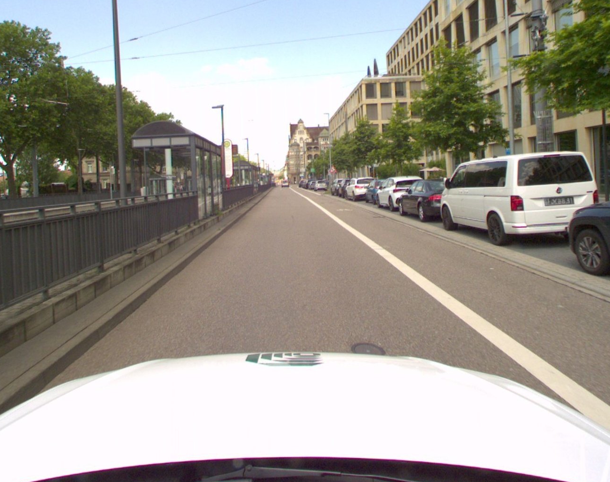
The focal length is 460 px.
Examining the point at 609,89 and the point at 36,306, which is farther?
the point at 609,89

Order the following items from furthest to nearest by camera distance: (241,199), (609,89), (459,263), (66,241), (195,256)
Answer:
(241,199) → (609,89) → (195,256) → (459,263) → (66,241)

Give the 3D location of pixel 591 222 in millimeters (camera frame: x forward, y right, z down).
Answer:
(7150, 4262, -306)

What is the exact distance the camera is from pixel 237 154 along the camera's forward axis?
27516 millimetres

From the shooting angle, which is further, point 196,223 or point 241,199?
point 241,199

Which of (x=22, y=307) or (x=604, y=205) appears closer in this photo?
(x=22, y=307)

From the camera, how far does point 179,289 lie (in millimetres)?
6663

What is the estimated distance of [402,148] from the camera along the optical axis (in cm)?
3557

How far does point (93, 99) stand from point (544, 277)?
153 feet

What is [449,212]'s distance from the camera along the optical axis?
13.1m

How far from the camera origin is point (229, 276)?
7.51m

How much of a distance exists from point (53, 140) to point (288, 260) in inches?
1838

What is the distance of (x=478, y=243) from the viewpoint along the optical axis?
1086 centimetres

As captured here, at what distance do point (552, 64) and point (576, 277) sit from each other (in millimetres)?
8039

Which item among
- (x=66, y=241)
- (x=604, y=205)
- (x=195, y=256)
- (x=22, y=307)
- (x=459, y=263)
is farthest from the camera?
(x=195, y=256)

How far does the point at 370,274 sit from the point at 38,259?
4.90 meters

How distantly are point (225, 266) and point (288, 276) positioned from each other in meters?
1.49

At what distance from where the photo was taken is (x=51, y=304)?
4611mm

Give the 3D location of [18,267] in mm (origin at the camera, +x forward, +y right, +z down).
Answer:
(4221, -2718, 241)

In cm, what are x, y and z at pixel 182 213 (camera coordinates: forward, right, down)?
(1089, -300, -67)

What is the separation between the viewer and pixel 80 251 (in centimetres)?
545

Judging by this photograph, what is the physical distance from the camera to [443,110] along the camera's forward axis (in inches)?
936

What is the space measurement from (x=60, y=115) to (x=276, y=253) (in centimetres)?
4500
